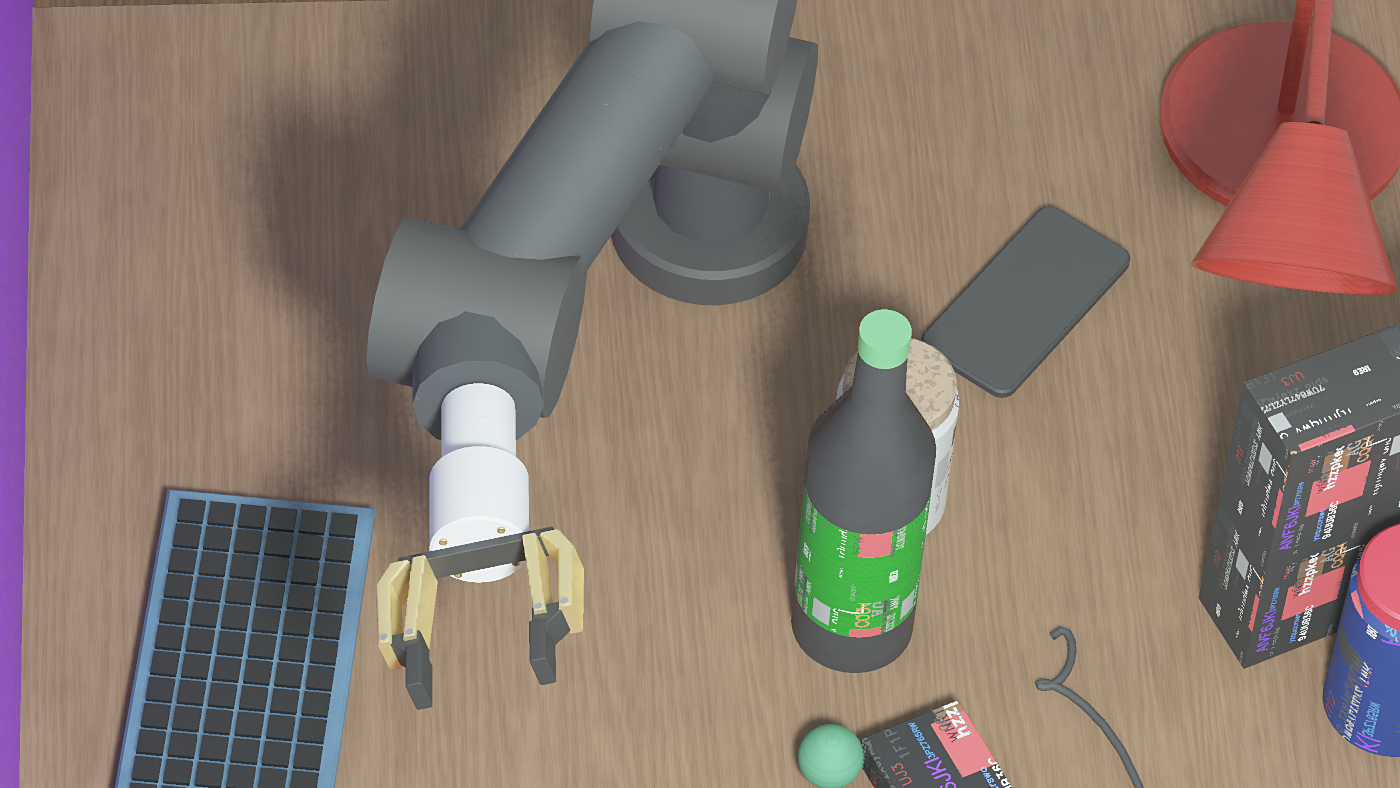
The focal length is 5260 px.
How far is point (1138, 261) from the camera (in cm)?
343.8
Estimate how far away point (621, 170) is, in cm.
308.4
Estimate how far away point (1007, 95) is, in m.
3.52
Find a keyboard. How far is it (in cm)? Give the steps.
Pixel: (247, 644)
Opposite edges: (142, 632), (352, 663)
Size in pixels = √((352 - 142)² + (663 - 632)²) = 212 px
Real size ≈ 13.0 cm
Distance from the camera = focal length · real size / size in pixels = 5260 · 13.0 / 212 = 322.5 cm
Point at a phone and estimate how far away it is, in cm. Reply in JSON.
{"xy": [1026, 301], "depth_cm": 340.4}
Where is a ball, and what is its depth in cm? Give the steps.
Pixel: (830, 756)
Opposite edges: (798, 756), (863, 756)
Size in pixels = 863 - 798 = 65 px
Real size ≈ 3.9 cm
Distance from the camera = focal length · real size / size in pixels = 5260 · 3.9 / 65 = 315.6 cm
